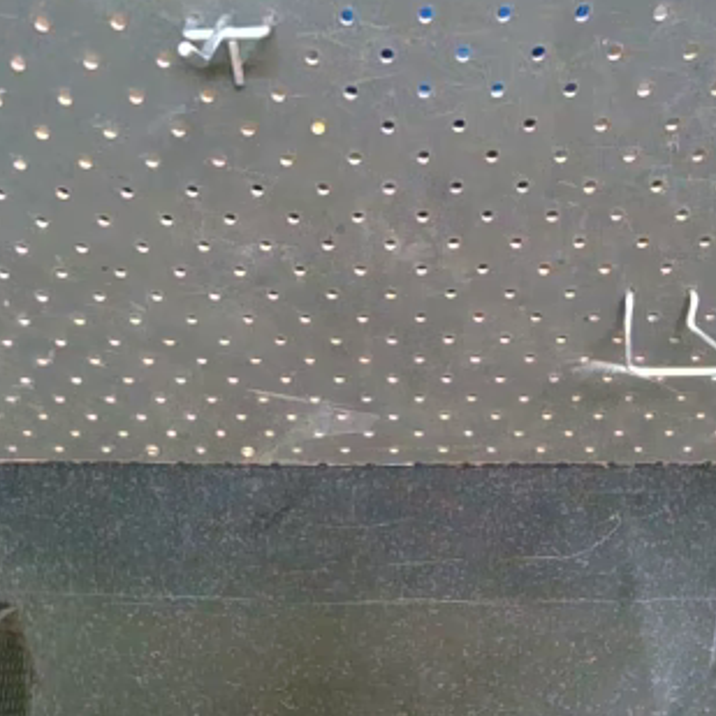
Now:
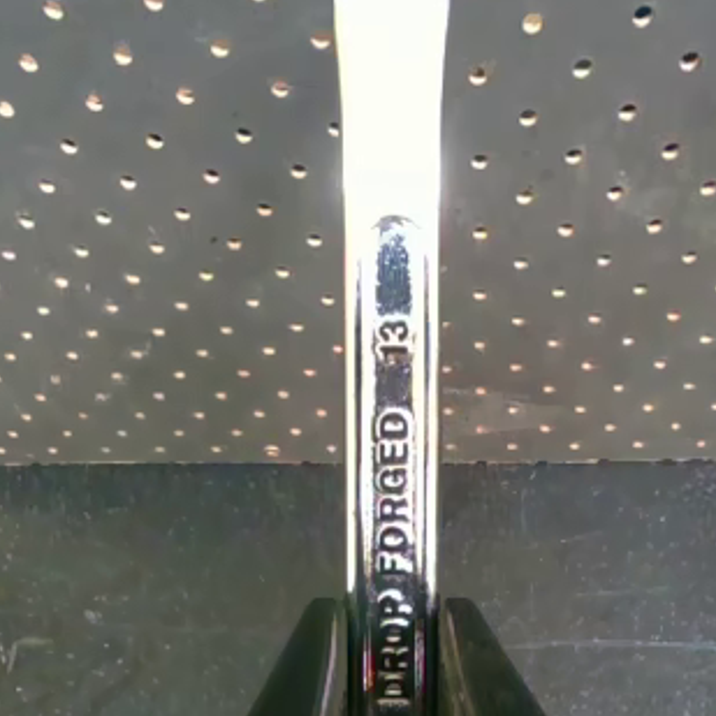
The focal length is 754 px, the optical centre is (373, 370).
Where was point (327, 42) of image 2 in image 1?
[183, 132]
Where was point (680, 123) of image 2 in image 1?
[425, 198]
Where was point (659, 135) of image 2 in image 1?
[413, 205]
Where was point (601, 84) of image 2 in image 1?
[368, 169]
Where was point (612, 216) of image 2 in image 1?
[391, 261]
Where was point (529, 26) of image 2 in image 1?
[316, 129]
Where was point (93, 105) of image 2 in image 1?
[19, 165]
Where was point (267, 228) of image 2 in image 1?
[145, 261]
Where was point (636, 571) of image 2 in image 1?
[436, 547]
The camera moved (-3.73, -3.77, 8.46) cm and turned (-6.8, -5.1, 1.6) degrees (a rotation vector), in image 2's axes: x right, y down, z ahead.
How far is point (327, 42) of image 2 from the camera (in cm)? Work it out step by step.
Same point in image 1: (183, 132)
Lens distortion: small
Without the rotation = (183, 132) rotated by (6.8, 5.1, -1.6) degrees = (238, 40)
Disparity in x = 238 − 327 = -89 px
Pixels from centre = 238 − 373 = -135 px
Depth = (focal length × move right − pixels from centre × move ahead) / disparity = (754 × (-3.73) − (-135) × 8.46) / (-89) = (-2812.42 − (-1142.1)) / (-89) = -1670.32 / (-89) = 18.8 cm
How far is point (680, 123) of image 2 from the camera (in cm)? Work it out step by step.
Same point in image 1: (425, 198)
Lens distortion: small
Without the rotation = (425, 198) rotated by (6.8, 5.1, -1.6) degrees = (490, 96)
Disparity in x = 490 − 680 = -190 px
Pixels from centre = 490 − 373 = 117 px
Depth = (focal length × move right − pixels from centre × move ahead) / disparity = (754 × (-3.73) − 117 × 8.46) / (-190) = (-2812.42 − 989.82) / (-190) = -3802.24 / (-190) = 20.0 cm
